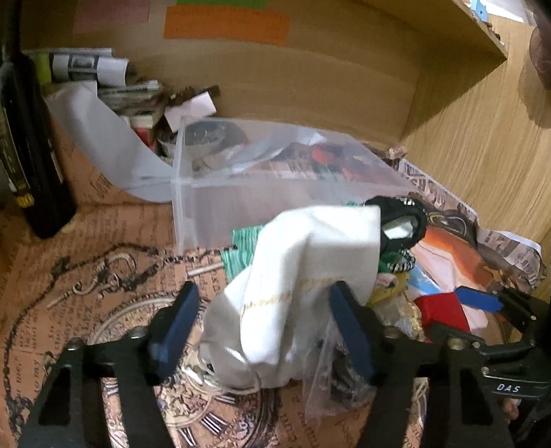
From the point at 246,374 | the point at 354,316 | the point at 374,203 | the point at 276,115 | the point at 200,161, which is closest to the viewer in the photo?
the point at 354,316

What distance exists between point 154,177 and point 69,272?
168 mm

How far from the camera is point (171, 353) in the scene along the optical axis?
0.067m

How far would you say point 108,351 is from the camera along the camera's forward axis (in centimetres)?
5.6

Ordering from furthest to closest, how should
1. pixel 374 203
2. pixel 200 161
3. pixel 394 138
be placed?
1. pixel 394 138
2. pixel 200 161
3. pixel 374 203

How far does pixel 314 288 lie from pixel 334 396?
0.255 ft

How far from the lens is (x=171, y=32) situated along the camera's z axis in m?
0.257

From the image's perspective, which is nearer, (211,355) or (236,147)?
(211,355)

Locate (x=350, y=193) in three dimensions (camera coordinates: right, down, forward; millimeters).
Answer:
(71, -29, 216)

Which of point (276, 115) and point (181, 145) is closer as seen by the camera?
point (181, 145)

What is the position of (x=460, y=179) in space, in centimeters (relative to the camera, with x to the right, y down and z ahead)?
(35.3, -8.4, 34.5)

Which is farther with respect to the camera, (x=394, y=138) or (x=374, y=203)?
(x=394, y=138)

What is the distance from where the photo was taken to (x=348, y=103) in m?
0.417

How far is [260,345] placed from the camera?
10.0 centimetres

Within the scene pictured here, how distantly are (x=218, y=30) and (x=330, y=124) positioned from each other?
27.9 centimetres

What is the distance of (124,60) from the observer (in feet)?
0.602

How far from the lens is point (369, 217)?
0.119 metres

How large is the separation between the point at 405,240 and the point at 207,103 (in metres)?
0.303

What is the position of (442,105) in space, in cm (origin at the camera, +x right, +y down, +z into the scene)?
(34.5, -23.9, 35.0)

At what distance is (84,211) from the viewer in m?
0.211

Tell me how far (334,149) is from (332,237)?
29.6cm

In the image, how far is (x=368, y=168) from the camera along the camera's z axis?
0.314 metres

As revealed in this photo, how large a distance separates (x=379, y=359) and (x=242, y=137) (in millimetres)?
312
